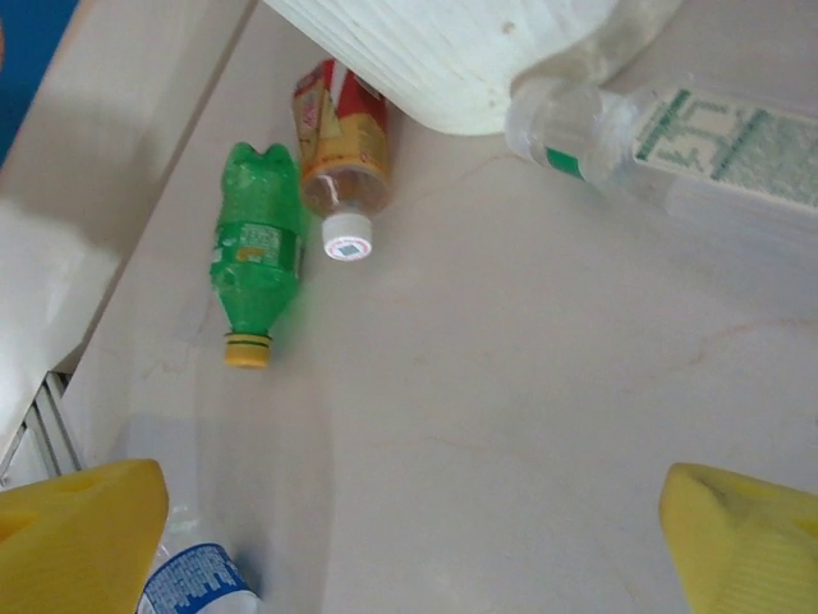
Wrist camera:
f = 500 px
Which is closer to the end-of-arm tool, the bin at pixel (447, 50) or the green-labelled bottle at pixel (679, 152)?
the green-labelled bottle
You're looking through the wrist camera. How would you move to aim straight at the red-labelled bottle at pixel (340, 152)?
0.044 meters to the left, then 0.019 meters up
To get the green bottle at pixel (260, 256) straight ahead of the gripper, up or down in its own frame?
down
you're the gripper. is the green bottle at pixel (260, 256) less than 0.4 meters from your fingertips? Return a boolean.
true
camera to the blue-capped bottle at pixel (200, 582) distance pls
0.288 meters
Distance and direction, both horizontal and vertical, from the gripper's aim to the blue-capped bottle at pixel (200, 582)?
0.122 meters to the left, then 0.200 meters down
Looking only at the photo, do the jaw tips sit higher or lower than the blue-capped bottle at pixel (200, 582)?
higher
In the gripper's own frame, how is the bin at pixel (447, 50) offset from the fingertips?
0.016 meters to the right, then 0.074 meters up, then 0.194 meters forward
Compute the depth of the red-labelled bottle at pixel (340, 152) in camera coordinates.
0.307 meters
